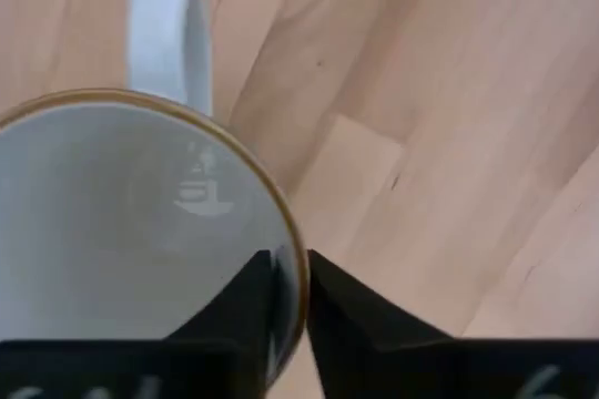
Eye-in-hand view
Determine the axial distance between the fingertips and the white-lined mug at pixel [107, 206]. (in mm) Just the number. 24
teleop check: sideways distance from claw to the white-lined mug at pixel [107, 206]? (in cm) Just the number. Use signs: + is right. -6.4
